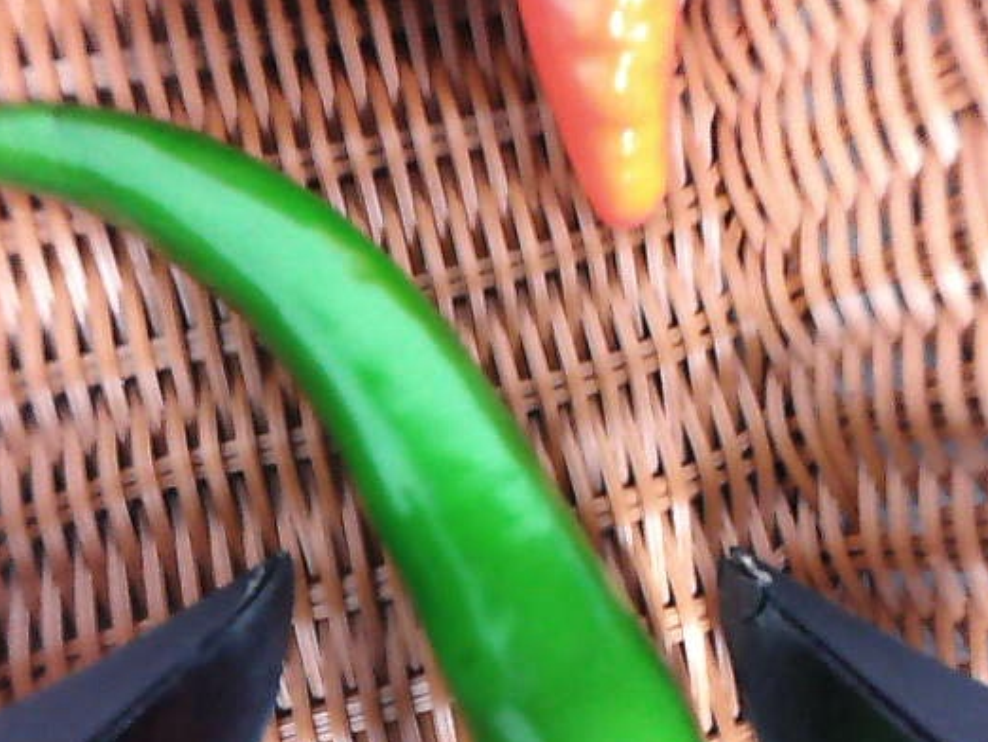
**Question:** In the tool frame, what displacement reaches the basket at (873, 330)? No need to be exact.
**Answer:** 0.06 m to the right, 0.03 m up, 0.02 m forward

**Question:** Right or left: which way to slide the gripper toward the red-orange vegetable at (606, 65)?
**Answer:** Right

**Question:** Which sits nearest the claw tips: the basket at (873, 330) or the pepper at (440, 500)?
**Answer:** The pepper

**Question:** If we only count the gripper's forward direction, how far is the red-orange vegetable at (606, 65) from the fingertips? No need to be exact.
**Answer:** 0.02 m

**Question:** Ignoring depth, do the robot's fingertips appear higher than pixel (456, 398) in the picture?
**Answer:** No

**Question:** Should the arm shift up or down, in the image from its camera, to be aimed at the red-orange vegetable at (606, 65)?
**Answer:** Up

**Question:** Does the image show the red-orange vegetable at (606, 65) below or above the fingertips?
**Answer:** Above

